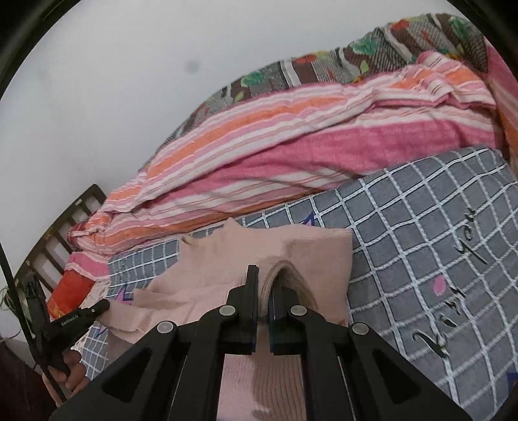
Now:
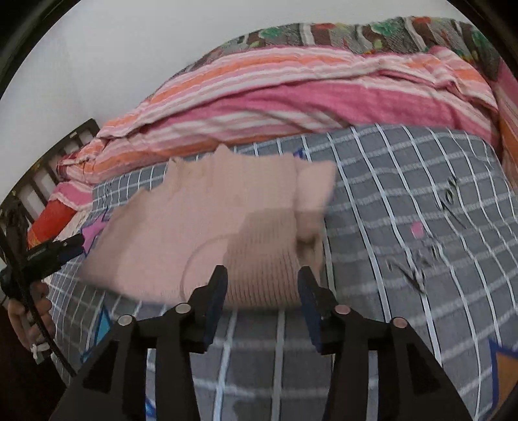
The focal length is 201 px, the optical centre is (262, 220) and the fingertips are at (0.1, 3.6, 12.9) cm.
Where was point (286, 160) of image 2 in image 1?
[298, 230]
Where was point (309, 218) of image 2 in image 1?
[332, 300]
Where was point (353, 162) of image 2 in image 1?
[367, 219]
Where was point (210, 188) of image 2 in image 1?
[227, 272]
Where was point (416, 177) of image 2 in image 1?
[432, 221]
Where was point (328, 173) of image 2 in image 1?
[343, 240]
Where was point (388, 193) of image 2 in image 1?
[406, 251]
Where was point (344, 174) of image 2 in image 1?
[360, 236]
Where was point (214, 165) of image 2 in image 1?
[226, 243]
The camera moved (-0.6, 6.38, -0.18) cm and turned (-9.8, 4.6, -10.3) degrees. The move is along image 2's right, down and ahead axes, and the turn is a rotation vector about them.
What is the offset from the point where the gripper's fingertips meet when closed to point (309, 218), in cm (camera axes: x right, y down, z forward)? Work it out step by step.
Match in image 1: (332, 300)
Lens distortion: too large to triangulate
Depth: about 21.5 cm
Right of the camera = (x - centre x) * depth / focal length = (309 - 262) * 21.5 / 201 = 5.0 cm
Down from the camera = (y - centre y) * depth / focal length = (218 - 220) * 21.5 / 201 = -0.2 cm
Offset = (right, down, depth) - fingertips = (5.0, -0.2, 21.5) - (0.1, 3.6, 12.9) = (4.9, -3.8, 8.6) cm
Would closing now pinch that exact spot? no
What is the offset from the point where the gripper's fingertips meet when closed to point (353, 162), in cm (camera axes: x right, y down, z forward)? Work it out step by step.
Match in image 1: (367, 219)
Lens distortion: too large to triangulate
Depth: about 25.8 cm
Right of the camera: about 13.0 cm
Down from the camera: about -8.3 cm
Offset = (right, down, depth) - fingertips = (13.0, -8.3, 25.8) - (0.1, 3.6, 12.9) = (12.9, -11.9, 12.9) cm
Would closing now pinch that exact spot? no
